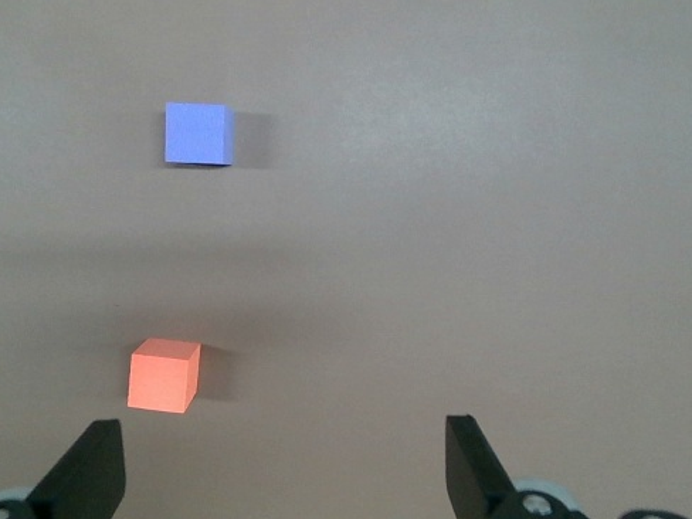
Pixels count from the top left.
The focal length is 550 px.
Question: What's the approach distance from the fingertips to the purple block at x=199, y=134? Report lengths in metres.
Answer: 0.403 m

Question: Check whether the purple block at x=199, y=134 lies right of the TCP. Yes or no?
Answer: no

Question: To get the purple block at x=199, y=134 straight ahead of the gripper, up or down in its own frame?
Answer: up

